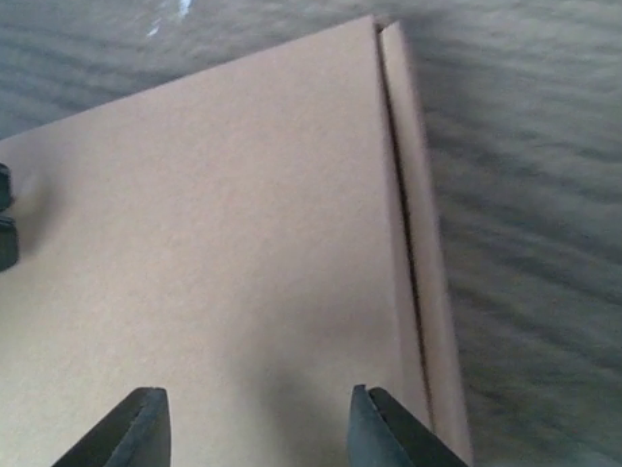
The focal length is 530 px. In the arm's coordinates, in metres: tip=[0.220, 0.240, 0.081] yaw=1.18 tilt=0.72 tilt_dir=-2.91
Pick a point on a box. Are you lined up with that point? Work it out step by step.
Box: pixel (228, 224)
Spot straight below the gripper: (304, 397)
Gap right in the picture ≈ -0.023 m
Gap up in the picture ≈ 0.039 m
Picture right, in the arm's axes = (cos(yaw), sin(yaw)) = (cos(1.18), sin(1.18)) = (0.381, 0.925)
Picture up, in the arm's axes = (-sin(yaw), cos(yaw)) = (-0.925, 0.381)
Move = gap right · picture right + gap up · picture up = -0.023 · (0.381, 0.925) + 0.039 · (-0.925, 0.381) = (-0.045, -0.006) m
Goal = tip + move = (0.220, 0.240) + (-0.045, -0.006) = (0.175, 0.234) m
Distance to move = √((-0.045)² + (-0.006)²) = 0.045 m
Lined up (within 0.02 m)? 0.045 ≥ 0.02, so no
